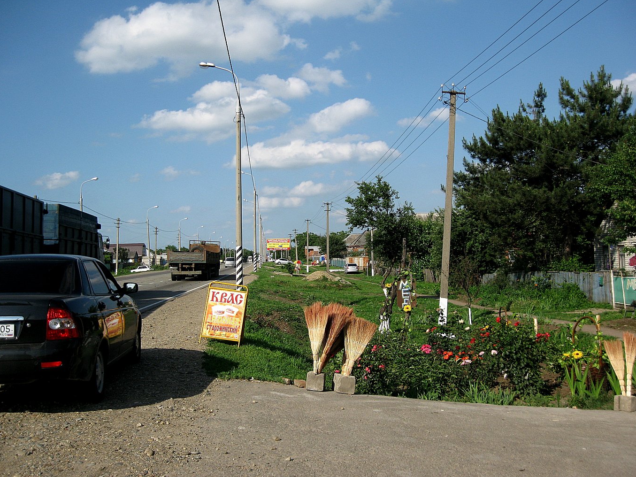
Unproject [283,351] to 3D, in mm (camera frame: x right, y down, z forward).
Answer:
(-727, 2373, 11558)

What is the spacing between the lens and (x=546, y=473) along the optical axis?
429cm

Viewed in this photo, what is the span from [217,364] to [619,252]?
23.0 m

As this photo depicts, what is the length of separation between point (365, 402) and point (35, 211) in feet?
43.7

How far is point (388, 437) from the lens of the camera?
16.9 ft

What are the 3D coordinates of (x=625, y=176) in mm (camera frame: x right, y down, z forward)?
(10522, -2122, 19030)

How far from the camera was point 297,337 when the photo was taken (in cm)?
1515

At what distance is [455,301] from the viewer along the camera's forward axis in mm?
29046

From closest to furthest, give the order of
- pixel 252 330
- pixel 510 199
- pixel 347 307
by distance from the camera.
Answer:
pixel 347 307 < pixel 252 330 < pixel 510 199

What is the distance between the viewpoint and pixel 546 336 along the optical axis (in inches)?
351

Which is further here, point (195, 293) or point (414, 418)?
point (195, 293)

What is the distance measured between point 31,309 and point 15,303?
17cm

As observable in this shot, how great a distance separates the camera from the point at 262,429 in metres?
5.38

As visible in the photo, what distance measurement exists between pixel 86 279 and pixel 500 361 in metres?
5.98

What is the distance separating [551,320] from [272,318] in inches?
373

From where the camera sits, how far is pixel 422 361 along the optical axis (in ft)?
28.9

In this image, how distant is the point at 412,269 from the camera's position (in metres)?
40.7

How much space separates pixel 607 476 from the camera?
4251mm

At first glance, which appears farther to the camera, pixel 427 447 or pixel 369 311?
pixel 369 311

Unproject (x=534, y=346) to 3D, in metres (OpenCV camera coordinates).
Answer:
(3.33, 1.66, 8.54)

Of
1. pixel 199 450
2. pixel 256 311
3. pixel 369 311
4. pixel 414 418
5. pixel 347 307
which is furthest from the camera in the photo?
pixel 369 311

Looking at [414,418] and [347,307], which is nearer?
[414,418]

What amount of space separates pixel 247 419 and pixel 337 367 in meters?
4.44
